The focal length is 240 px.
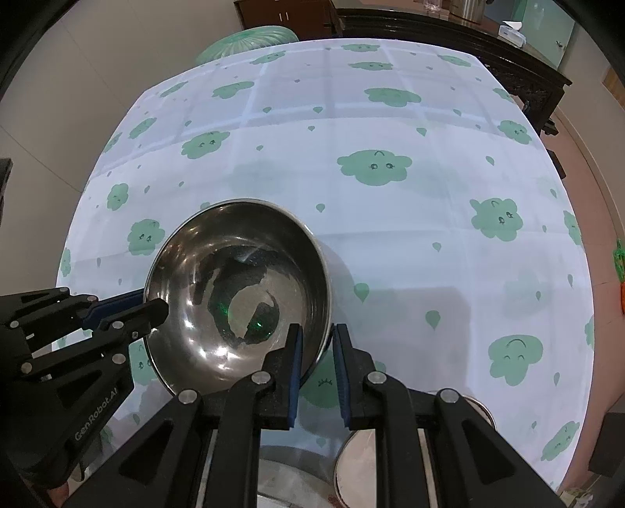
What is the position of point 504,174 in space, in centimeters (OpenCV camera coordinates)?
(20.1, -10.0, 18.1)

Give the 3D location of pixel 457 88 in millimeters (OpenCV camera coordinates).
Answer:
(204, -259, 224)

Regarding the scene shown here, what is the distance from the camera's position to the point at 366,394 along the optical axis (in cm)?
7.2

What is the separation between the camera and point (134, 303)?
127mm

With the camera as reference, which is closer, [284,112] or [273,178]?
[273,178]

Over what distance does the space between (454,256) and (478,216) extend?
0.165 feet

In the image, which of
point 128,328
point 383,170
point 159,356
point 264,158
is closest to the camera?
point 128,328

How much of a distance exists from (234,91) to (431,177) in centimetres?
29.9

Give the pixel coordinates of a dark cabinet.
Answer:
(468, 34)

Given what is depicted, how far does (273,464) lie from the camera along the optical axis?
132mm

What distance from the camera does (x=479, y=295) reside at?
158 mm

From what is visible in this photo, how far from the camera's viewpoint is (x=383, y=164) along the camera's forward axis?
19.9 centimetres

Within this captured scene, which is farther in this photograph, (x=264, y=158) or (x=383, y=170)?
(x=264, y=158)

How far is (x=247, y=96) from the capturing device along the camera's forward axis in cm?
25.9

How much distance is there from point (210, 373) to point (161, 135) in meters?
0.342

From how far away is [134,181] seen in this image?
246 mm

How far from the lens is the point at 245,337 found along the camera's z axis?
0.510 ft

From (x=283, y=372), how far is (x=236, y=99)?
1.126 ft

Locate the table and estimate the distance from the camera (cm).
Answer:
(391, 235), 18.0 cm

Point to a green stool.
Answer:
(249,38)
